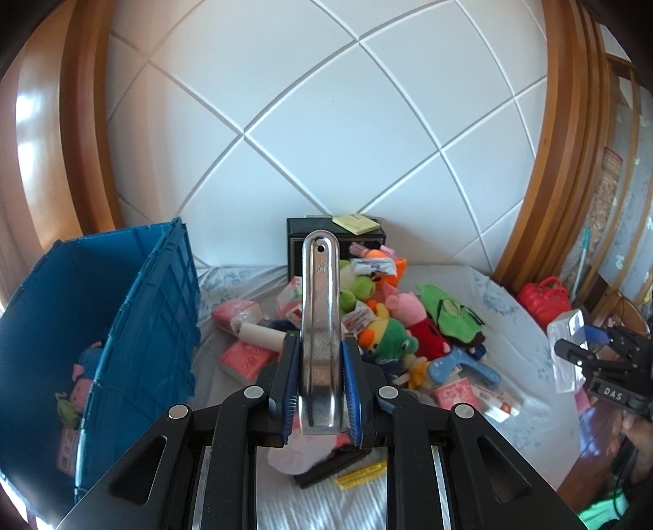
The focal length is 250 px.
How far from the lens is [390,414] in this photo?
7.2 centimetres

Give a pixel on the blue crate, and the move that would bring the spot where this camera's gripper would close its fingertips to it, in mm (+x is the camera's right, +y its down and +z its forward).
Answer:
[134,326], offset (-230, 24, 113)

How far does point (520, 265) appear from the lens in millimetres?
875

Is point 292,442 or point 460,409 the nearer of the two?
point 460,409

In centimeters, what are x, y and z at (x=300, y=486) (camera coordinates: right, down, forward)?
(-3.6, 35.1, 32.0)

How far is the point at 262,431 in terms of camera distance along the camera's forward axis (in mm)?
66

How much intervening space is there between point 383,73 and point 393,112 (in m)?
0.123

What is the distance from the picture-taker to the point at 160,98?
46.3 centimetres

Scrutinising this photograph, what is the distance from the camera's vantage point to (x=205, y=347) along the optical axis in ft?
1.829

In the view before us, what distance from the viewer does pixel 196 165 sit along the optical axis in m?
0.617

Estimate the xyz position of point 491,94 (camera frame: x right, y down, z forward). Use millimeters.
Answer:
(575, -624, 530)

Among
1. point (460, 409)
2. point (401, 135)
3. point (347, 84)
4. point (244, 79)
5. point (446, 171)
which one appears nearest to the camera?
point (460, 409)

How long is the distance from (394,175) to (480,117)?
0.394m

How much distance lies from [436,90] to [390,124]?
0.201 metres

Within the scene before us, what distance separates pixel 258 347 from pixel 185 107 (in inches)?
26.37

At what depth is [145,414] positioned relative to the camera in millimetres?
211

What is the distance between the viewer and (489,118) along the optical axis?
1.926 ft

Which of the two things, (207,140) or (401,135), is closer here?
(207,140)
